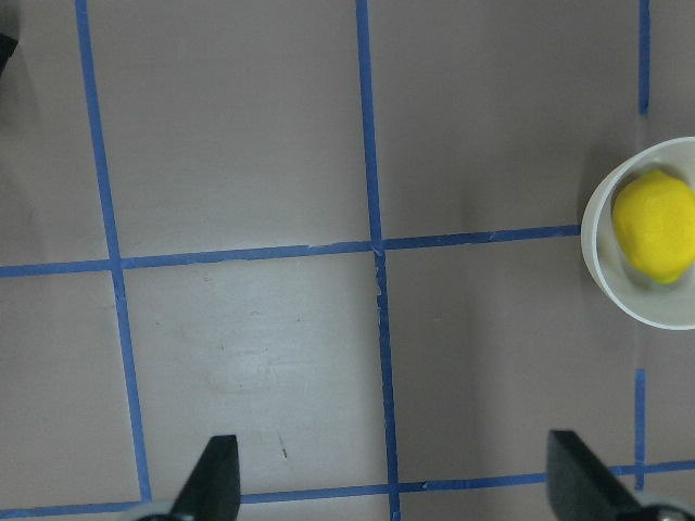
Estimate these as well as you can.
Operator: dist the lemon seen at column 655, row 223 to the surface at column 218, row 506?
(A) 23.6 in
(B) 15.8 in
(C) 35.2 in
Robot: (B) 15.8 in
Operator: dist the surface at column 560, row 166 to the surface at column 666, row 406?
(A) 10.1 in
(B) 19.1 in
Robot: (A) 10.1 in
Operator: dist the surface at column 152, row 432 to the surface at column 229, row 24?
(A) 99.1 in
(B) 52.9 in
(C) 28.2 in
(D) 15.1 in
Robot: (D) 15.1 in
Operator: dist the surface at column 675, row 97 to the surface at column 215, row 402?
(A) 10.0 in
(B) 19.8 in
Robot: (B) 19.8 in
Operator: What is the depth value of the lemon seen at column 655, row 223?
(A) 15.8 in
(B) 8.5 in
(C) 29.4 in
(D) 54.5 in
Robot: (A) 15.8 in
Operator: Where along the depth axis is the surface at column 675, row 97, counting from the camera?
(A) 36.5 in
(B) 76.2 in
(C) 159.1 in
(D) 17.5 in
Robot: (D) 17.5 in
